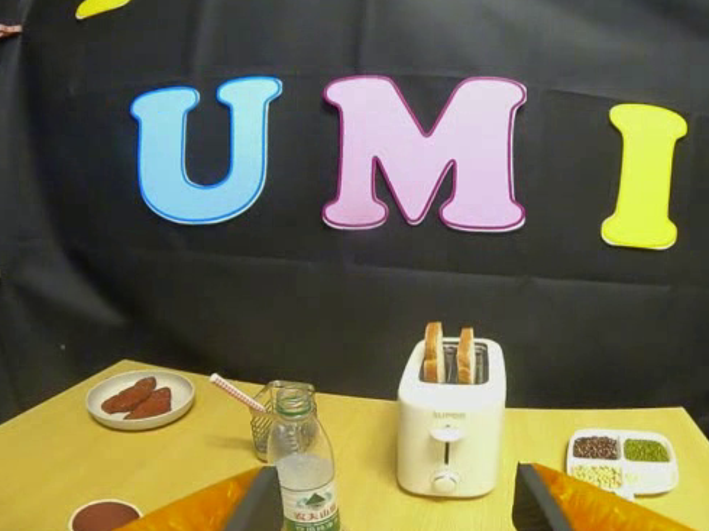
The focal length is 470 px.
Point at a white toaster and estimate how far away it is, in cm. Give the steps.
Pixel: (450, 437)
Opposite edges: (399, 416), (502, 419)
Span in the image = sqrt((502 - 399)^2 + (419 - 416)^2) = 103 px
Physical span: about 11.2 cm
Distance = focal length * physical span / span in the image = 470 * 11.2 / 103 = 51.1 cm
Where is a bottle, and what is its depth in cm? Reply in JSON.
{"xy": [303, 462], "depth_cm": 36.7}
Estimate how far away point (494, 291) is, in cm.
80.1
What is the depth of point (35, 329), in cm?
92.7
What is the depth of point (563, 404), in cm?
84.3
